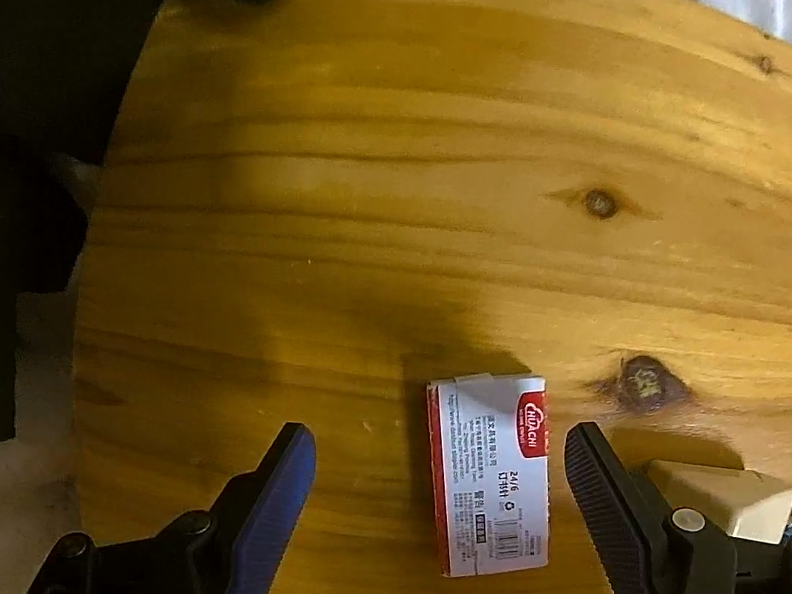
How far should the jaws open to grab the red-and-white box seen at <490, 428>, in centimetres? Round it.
4
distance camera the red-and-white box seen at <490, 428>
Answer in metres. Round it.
0.14
